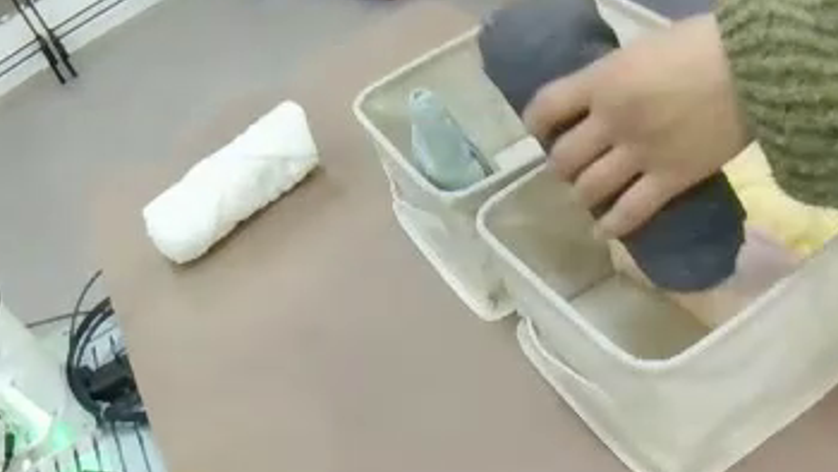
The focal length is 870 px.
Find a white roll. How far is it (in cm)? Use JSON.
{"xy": [269, 159], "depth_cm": 94.8}
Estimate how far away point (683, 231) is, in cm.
42.5
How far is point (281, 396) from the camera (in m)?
0.78
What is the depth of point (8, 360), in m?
1.03
